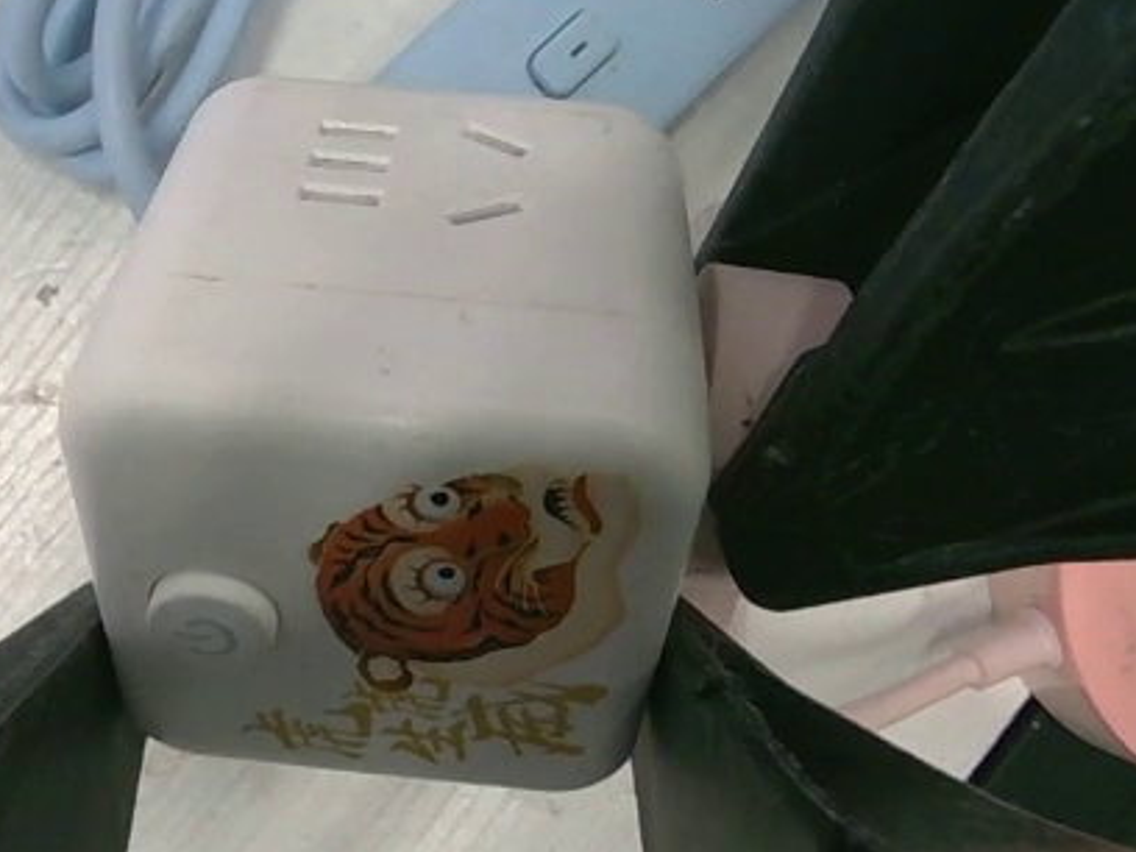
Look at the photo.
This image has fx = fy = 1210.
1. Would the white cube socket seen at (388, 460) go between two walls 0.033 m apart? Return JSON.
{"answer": false}
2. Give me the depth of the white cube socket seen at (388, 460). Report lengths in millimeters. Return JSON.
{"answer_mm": 101}
